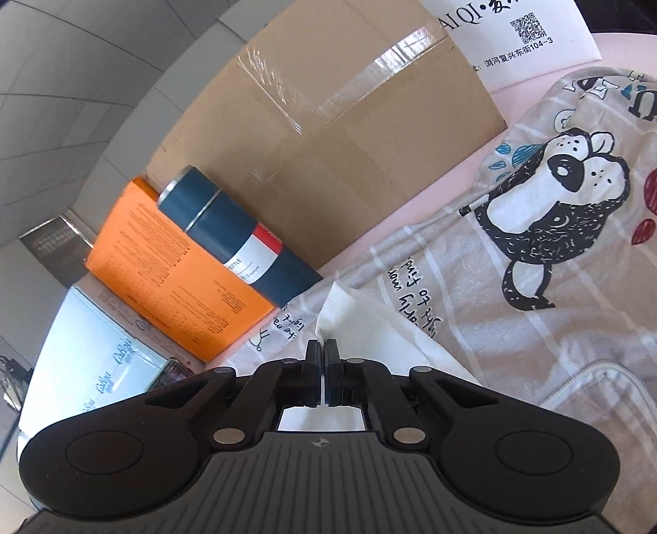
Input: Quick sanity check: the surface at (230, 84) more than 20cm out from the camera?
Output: Yep.
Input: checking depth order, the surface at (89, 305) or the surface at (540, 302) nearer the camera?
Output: The surface at (540, 302).
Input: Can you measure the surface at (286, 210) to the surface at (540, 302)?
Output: Around 30.5cm.
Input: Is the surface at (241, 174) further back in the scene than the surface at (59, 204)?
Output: Nope.
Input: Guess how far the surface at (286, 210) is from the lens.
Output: Around 38.0cm.
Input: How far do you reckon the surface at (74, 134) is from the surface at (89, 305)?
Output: Around 325.3cm.
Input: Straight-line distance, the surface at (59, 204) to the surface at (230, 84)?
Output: Around 434.0cm.
